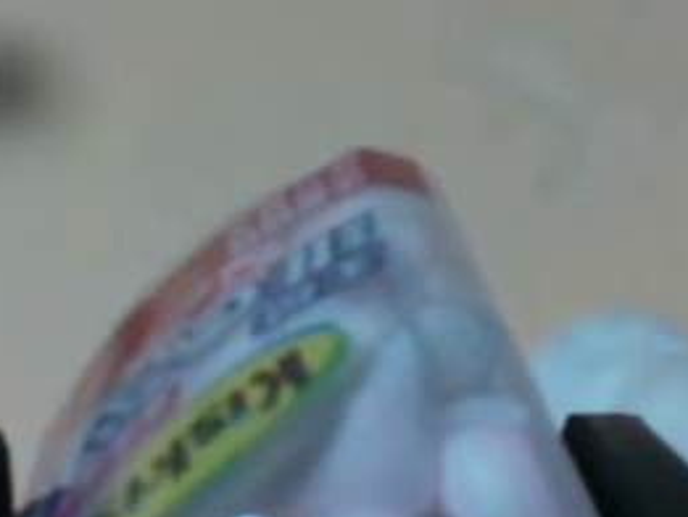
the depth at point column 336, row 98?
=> Around 13.2 inches
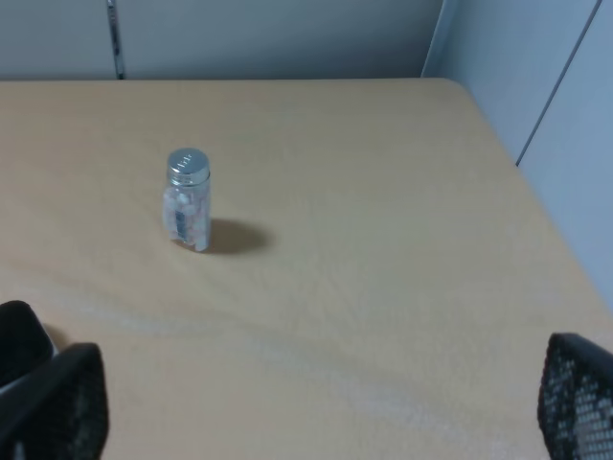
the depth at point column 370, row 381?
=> Around 16.6 inches
